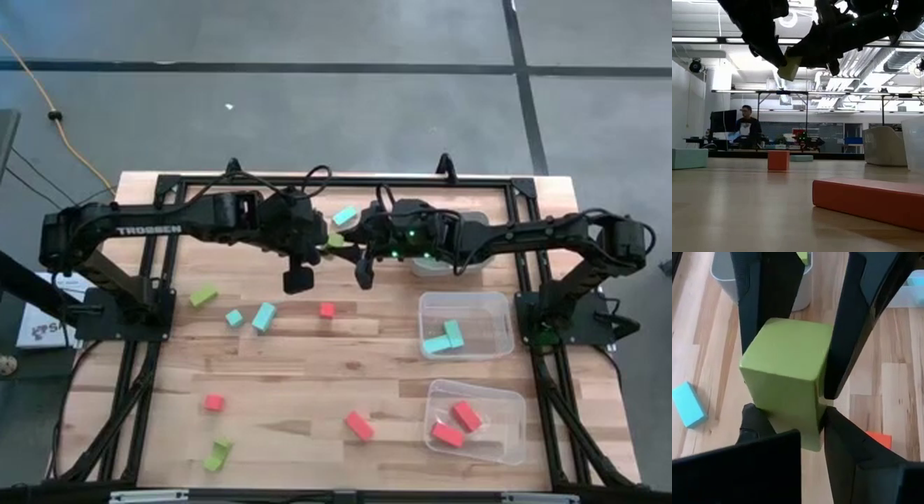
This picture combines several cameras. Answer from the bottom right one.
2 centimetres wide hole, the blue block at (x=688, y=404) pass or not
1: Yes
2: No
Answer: 2
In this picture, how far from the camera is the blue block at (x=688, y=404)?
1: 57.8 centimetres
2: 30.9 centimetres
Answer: 2
